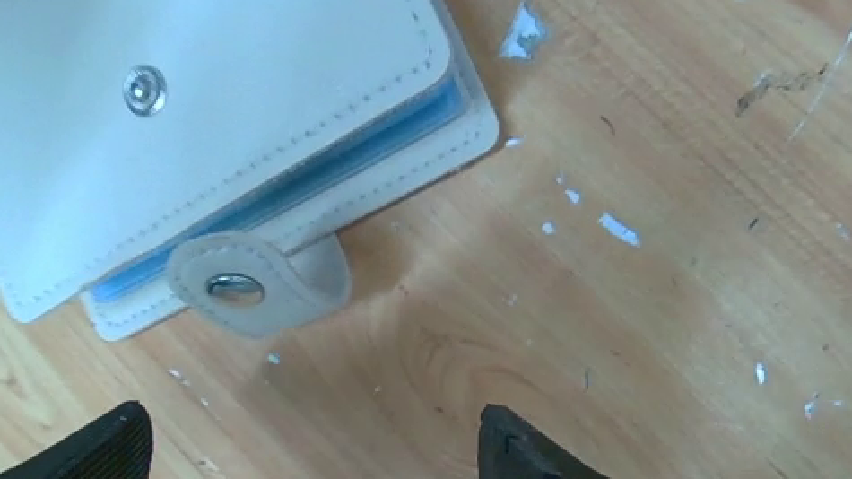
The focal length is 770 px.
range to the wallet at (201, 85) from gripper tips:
6.6 centimeters
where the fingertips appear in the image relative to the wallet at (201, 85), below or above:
below
